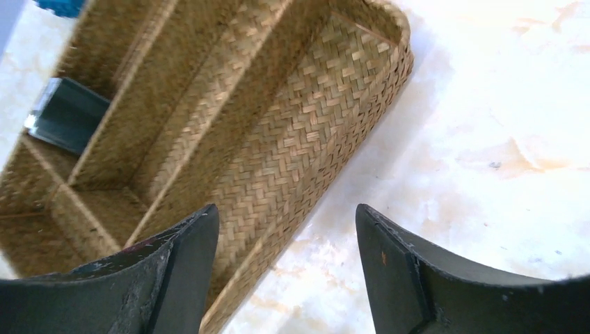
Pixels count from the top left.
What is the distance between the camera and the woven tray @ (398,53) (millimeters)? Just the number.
181
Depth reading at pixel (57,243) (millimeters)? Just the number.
324
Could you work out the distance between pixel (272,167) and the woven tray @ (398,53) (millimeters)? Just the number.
135
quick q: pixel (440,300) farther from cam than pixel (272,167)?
No.
